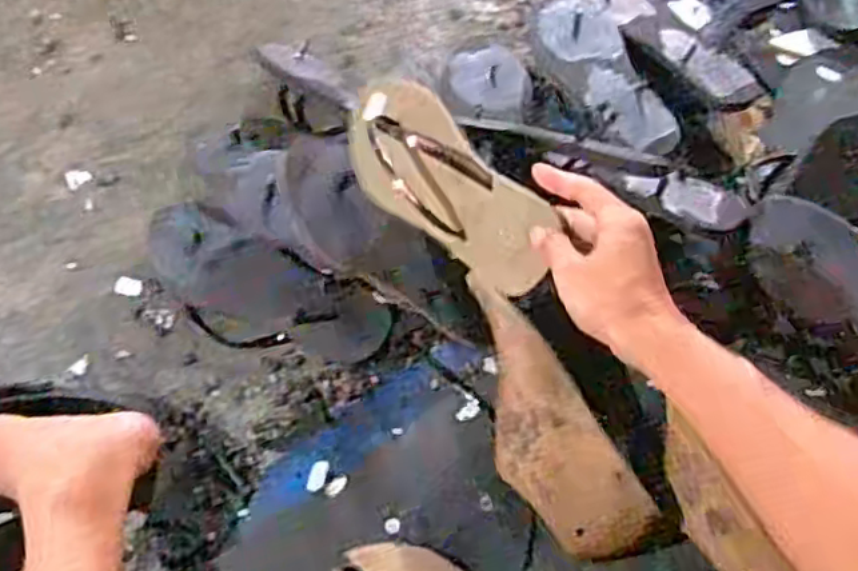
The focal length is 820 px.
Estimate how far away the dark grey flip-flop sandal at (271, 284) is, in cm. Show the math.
Endpoints: (149, 227), (382, 351)
True size ≈ 25.4 cm
Size in pixels = √((382 − 149)² + (351 − 227)²) = 264 px
Distance from the camera = focal length × true size / size in pixels = 820 × 25.4 / 264 = 78.9 cm
